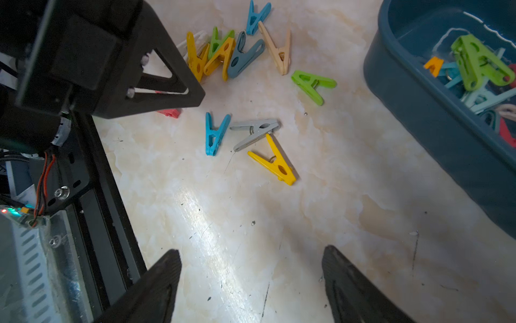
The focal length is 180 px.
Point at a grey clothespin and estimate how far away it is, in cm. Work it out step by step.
Pixel: (258, 127)
Edge pixels: (248, 121), (258, 140)
Span in pixels = √((258 - 248)² + (140 - 121)²) = 21 px
Actual span ≈ 2.5 cm
Distance from the camera = focal length × actual span / span in pixels = 180 × 2.5 / 21 = 21.4 cm
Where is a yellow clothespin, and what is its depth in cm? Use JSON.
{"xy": [278, 167], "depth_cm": 18.7}
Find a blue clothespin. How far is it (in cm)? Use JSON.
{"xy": [214, 135], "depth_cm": 21.1}
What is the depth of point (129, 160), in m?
0.229
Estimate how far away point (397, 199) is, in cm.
17.2
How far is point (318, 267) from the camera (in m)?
0.167
